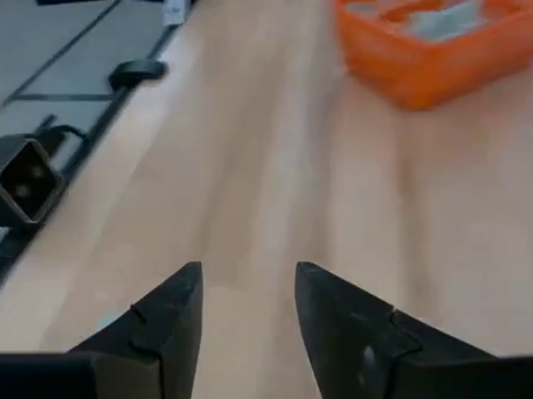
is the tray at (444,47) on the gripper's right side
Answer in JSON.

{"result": true}

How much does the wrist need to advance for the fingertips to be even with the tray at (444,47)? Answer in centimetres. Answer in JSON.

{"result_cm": 16.0}

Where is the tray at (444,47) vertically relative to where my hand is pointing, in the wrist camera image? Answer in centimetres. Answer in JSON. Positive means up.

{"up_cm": 7.0}

